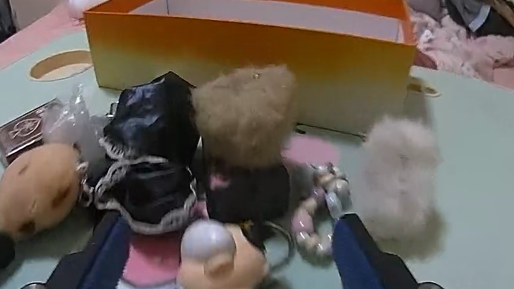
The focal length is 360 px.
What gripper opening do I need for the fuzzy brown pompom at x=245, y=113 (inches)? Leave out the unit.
1.7

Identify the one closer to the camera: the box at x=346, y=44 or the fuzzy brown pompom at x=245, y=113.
fuzzy brown pompom

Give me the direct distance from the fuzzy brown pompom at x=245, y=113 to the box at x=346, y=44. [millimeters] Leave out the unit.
85

